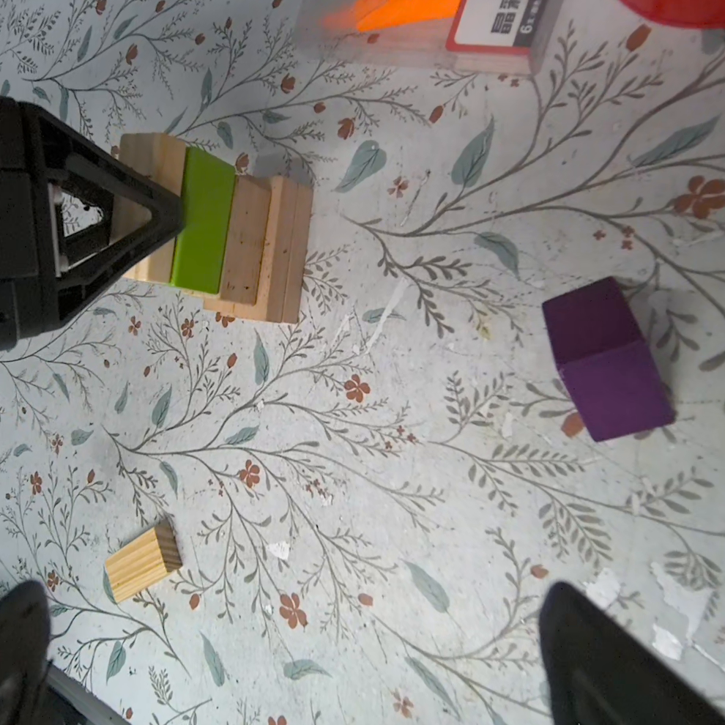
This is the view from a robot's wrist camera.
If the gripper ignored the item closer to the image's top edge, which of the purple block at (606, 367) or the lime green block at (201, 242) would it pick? The purple block.
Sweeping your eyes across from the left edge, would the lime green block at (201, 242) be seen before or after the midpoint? Before.
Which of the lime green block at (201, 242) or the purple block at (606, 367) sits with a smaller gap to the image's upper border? The lime green block.
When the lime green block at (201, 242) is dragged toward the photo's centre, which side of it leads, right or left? Right.
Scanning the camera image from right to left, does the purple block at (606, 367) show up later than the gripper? No.
